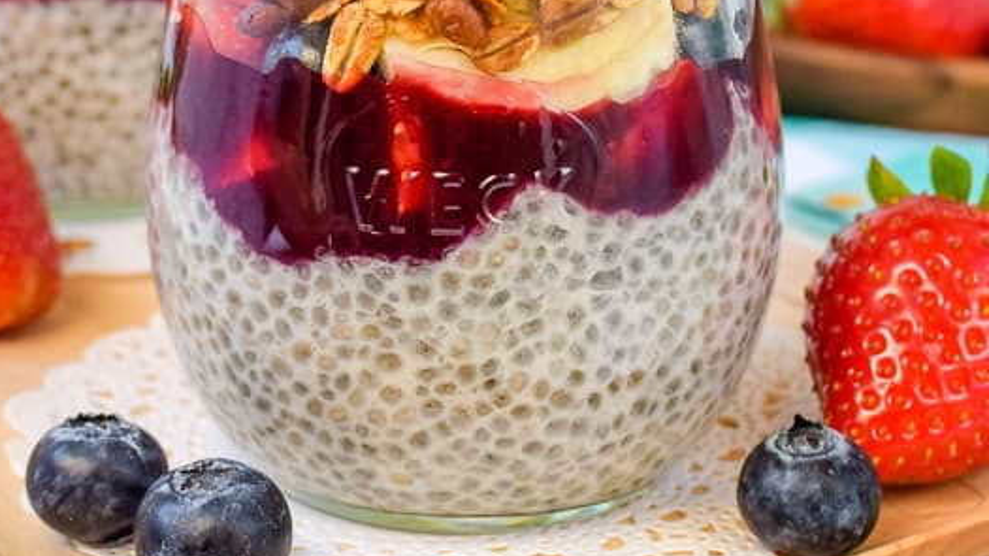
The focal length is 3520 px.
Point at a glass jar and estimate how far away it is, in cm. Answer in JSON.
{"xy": [466, 142], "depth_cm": 37.8}
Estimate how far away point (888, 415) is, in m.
0.40
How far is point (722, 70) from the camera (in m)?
0.40
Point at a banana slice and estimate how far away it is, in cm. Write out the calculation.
Location: (577, 61)
Opposite edges: (392, 76), (675, 42)
Span in pixels = √((675 − 392)² + (76 − 42)²) = 285 px
True span ≈ 3.1 cm
Distance = focal length × true span ÷ span in pixels = 3520 × 3.1 ÷ 285 = 38.3 cm
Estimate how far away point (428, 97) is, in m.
0.38
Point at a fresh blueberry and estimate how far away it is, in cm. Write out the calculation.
Location: (213, 534)
Opposite edges: (134, 545), (291, 523)
Span in pixels = √((291 − 134)² + (545 − 523)²) = 159 px
True span ≈ 1.7 cm
Distance = focal length × true span ÷ span in pixels = 3520 × 1.7 ÷ 159 = 37.6 cm
